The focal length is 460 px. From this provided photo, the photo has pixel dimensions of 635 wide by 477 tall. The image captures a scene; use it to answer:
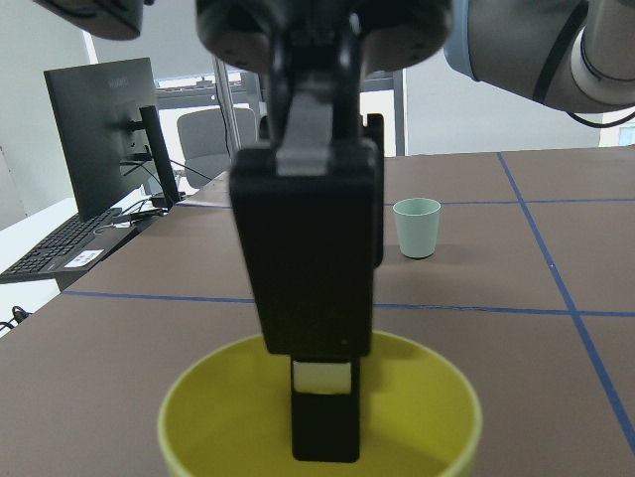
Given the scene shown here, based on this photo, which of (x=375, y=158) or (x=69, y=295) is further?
(x=69, y=295)

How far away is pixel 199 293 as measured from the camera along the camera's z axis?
2.430ft

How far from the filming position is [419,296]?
669 millimetres

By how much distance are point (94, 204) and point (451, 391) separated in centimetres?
102.6

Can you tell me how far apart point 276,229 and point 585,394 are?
0.50 metres

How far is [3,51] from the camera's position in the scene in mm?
2046

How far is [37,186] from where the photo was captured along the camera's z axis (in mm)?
2206

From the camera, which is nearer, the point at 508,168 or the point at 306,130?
the point at 306,130

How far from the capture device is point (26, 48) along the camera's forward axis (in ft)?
7.13

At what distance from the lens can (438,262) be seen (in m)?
0.75

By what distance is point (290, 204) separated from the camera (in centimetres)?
9.5

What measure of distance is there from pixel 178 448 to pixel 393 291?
577 mm

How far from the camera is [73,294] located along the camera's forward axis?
0.78 meters

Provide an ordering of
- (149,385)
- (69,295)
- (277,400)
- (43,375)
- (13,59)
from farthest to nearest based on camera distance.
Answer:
(13,59) > (69,295) > (43,375) > (149,385) > (277,400)

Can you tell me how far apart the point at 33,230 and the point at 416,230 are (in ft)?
3.89

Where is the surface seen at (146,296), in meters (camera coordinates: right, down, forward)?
(-0.278, 0.091, 0.748)

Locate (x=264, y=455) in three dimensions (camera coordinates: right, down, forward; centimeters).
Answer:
(-1.7, 6.8, 14.6)

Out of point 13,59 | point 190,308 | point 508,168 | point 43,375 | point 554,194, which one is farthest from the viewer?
point 13,59

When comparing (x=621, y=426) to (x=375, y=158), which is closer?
(x=375, y=158)

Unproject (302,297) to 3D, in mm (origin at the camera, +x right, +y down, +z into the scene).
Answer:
(-4, 14, 112)

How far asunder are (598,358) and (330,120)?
536 millimetres

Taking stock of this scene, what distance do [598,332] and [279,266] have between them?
0.58 meters

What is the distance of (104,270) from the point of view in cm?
85.1
